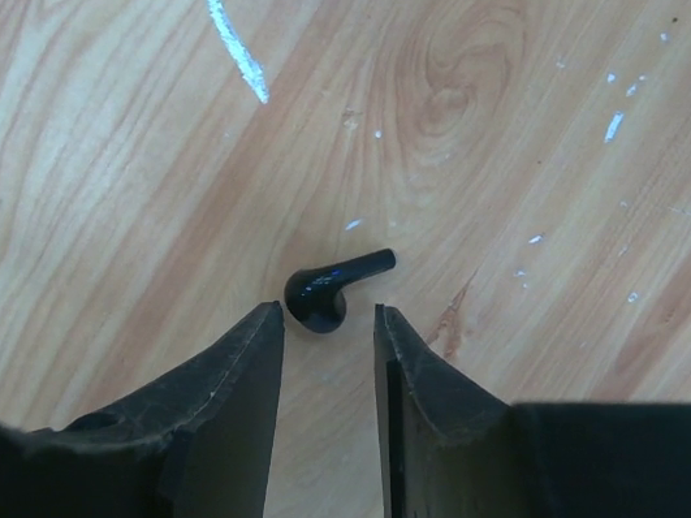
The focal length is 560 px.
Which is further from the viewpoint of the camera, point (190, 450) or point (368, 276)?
point (368, 276)

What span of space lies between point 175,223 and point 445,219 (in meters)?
0.073

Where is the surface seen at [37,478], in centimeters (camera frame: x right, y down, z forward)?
(-2.3, 1.7, 4.2)

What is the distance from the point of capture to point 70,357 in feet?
0.492

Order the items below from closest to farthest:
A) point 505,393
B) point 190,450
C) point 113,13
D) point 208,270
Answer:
point 190,450 → point 113,13 → point 208,270 → point 505,393

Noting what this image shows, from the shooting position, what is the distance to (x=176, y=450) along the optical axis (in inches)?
2.51

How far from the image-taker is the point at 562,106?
0.502ft

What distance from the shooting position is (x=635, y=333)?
179mm

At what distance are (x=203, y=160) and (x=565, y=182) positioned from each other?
0.101 metres

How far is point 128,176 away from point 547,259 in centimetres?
11.9

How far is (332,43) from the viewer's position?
139mm

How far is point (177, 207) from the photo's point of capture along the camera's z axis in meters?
0.144

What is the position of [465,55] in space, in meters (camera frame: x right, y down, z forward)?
(0.031, -0.053, 0.145)

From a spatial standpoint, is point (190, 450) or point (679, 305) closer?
point (190, 450)

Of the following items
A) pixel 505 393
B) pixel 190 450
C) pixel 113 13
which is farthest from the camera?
pixel 505 393

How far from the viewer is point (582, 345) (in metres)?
0.176

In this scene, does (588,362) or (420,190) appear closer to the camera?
(420,190)

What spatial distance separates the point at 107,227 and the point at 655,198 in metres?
0.156

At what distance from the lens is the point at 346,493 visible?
0.581ft

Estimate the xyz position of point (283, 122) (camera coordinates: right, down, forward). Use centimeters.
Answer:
(-1.6, -3.5, 14.2)

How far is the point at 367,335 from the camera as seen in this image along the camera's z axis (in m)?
0.163

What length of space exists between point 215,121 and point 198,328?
56 mm

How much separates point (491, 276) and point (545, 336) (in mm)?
29
